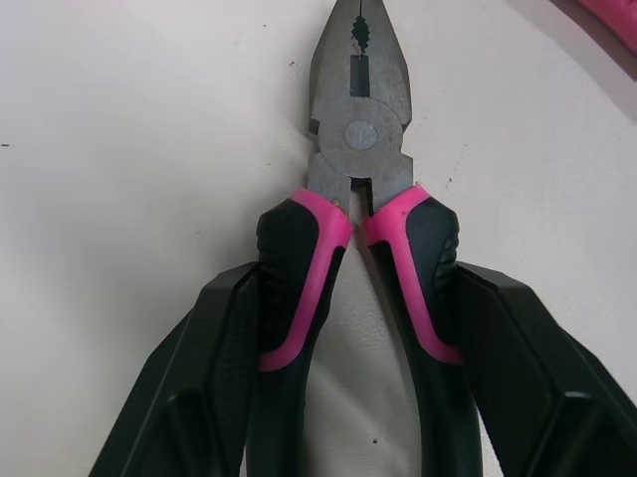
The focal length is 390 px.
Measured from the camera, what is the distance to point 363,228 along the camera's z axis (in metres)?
0.096

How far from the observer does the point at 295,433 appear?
0.281 feet

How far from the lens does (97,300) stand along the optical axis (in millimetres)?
89

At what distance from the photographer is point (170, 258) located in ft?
0.300

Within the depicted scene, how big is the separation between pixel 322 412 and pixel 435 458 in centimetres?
2.7

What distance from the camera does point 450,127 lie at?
10.1 cm

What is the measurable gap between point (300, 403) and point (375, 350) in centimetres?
2.1

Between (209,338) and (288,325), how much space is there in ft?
0.079

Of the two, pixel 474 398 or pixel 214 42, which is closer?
pixel 474 398

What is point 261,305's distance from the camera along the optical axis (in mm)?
89

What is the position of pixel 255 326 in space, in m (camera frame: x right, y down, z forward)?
(-0.016, 0.019, 0.085)

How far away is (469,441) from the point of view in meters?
0.086

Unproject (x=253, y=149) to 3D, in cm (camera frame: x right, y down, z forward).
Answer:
(-1.9, -2.3, 10.0)

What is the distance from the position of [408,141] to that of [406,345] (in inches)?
1.98

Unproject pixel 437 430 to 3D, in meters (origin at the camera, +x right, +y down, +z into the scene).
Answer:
(0.025, 0.043, 0.088)

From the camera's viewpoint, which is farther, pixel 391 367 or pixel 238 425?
pixel 391 367

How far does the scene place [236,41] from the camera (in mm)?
106

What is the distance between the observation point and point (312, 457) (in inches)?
3.51

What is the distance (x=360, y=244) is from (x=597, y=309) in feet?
0.199

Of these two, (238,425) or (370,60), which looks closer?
(238,425)
